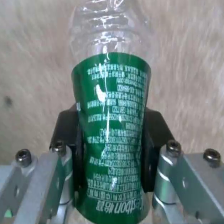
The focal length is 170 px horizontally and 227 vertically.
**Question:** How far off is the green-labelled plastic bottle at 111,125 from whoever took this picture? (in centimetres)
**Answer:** About 9.7 cm.

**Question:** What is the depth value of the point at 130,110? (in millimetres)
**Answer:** 100 mm or so.

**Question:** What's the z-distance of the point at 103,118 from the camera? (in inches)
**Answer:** It's roughly 3.8 in from the lens.

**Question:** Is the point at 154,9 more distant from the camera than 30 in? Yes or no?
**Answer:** No.

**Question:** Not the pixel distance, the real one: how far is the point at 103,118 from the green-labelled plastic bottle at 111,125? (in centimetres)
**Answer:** Looks like 0.5 cm.

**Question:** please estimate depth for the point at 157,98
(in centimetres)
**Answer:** It's about 25.0 cm away.

